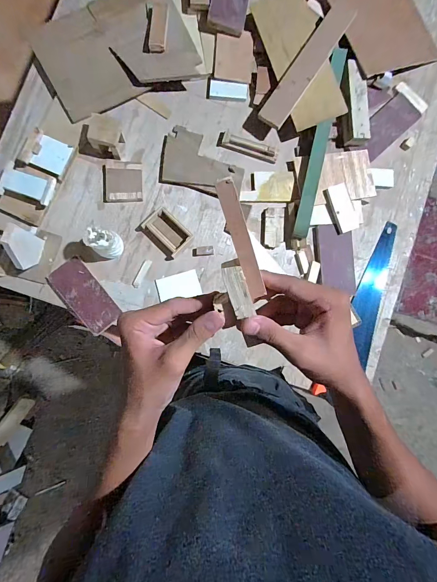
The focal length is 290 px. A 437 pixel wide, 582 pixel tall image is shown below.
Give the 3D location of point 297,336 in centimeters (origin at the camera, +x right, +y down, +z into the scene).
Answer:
(6.9, 4.0, 25.8)

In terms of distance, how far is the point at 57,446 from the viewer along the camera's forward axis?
58.33 inches

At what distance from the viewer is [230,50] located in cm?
78.5

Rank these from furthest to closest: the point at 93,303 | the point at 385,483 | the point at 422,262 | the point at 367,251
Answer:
the point at 422,262 > the point at 367,251 > the point at 93,303 > the point at 385,483

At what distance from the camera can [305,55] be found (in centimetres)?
75.1

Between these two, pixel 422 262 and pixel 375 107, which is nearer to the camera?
pixel 375 107

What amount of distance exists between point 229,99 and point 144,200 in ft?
1.212

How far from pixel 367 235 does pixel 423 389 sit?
1135 mm

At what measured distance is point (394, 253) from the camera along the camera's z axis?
2.626 feet

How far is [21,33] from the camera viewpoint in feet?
3.457

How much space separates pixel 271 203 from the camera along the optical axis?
781 millimetres

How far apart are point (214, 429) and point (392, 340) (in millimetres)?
1411

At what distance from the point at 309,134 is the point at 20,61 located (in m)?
1.146

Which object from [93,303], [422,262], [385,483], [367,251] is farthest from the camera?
[422,262]

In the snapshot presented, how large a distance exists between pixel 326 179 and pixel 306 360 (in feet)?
2.163

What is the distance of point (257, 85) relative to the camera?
788 millimetres

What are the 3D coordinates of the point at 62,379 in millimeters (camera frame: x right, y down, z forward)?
(-796, 450, 1471)

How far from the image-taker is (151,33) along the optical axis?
727 mm

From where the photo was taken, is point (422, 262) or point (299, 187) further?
point (422, 262)

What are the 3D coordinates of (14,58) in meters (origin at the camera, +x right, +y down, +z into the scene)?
(-0.768, -0.876, 1.078)

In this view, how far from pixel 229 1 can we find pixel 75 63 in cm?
44.0

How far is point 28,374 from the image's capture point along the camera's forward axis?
142.0 cm

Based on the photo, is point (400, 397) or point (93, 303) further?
point (400, 397)
